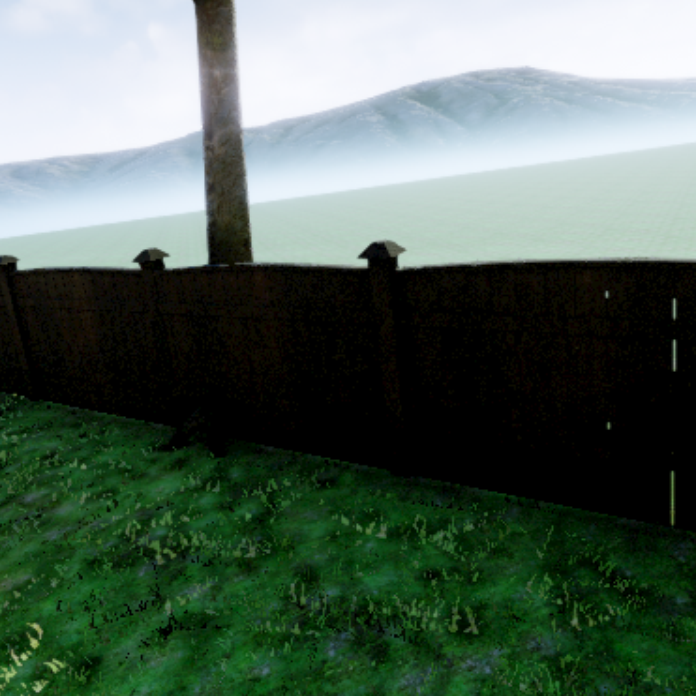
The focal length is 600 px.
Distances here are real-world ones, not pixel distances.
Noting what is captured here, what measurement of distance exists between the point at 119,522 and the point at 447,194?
3841 cm

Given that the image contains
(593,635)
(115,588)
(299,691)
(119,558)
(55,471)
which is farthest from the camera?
(55,471)

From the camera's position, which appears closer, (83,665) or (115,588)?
(83,665)

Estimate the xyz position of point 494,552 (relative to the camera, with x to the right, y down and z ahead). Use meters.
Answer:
(1.07, 1.50, 4.69)

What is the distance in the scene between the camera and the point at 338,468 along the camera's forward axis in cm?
619

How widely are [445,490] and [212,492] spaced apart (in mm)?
2241

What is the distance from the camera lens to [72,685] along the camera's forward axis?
12.8 feet

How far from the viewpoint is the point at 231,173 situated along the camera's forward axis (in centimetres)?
659

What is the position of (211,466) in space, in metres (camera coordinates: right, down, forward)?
(-1.48, 1.24, 6.46)

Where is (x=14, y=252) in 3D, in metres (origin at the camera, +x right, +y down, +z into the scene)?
(-21.97, -6.35, 37.66)

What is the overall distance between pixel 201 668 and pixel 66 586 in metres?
1.59

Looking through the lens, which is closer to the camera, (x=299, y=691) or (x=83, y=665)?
(x=299, y=691)

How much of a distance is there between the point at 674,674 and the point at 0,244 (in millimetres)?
52309

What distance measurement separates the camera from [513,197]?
1305 inches

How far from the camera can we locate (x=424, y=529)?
5.09m

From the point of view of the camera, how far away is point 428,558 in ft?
15.6

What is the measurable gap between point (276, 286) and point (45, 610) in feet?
11.0

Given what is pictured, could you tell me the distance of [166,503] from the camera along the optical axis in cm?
585

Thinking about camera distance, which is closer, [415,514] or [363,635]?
[363,635]

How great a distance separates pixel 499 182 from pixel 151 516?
144 ft

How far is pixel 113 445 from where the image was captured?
23.7 feet

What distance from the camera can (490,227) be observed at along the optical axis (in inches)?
910

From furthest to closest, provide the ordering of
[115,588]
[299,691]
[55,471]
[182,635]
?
[55,471] > [115,588] > [182,635] > [299,691]
